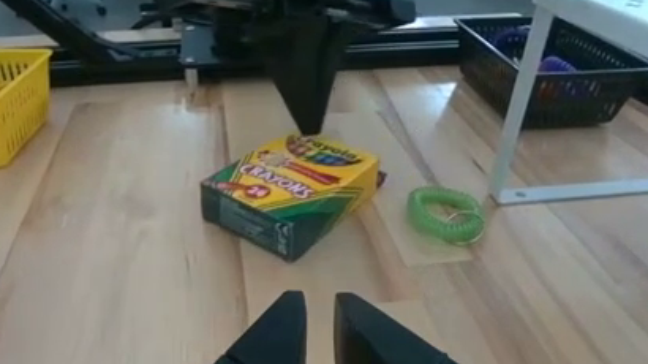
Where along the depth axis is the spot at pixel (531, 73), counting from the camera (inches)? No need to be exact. It's about 12 in away.
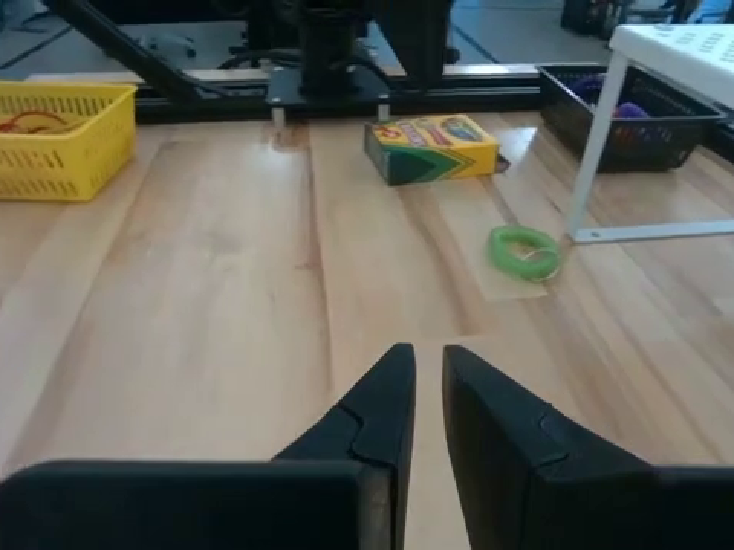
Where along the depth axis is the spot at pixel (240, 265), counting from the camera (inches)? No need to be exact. It's about 13 in away.
